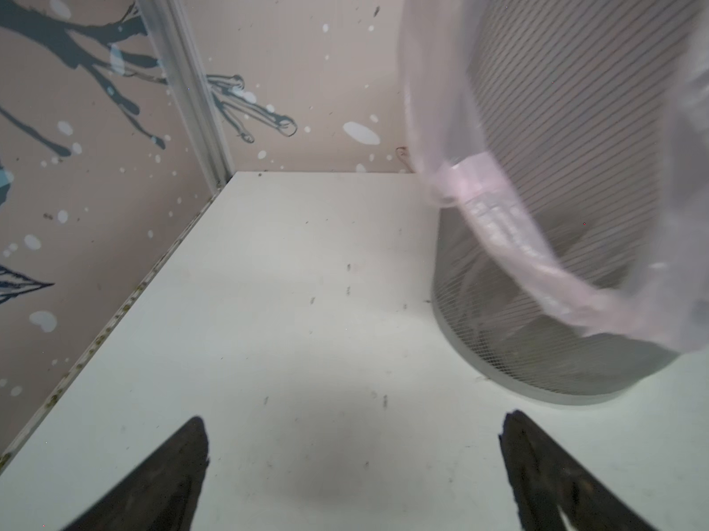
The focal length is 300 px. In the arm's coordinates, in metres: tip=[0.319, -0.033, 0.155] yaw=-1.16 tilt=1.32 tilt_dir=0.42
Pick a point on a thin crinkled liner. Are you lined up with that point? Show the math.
Thin crinkled liner: pixel (502, 220)
Where the gripper would land if it went straight down: (358, 526)
Offset right in the picture ≈ 0.069 m
Offset up in the picture ≈ 0.074 m
Picture right, in the arm's axes = (cos(yaw), sin(yaw)) = (cos(-1.16), sin(-1.16)) = (0.399, -0.917)
Picture up, in the arm's axes = (-sin(yaw), cos(yaw)) = (0.917, 0.399)
Move = offset right × picture right + offset up × picture up = 0.069 × (0.399, -0.917) + 0.074 × (0.917, 0.399) = (0.095, -0.034) m
Goal = tip + move = (0.319, -0.033) + (0.095, -0.034) = (0.414, -0.067) m
Distance to move = √(0.095² + (-0.034)²) = 0.101 m
Lined up (within 0.02 m)? 0.101 ≥ 0.02, so no
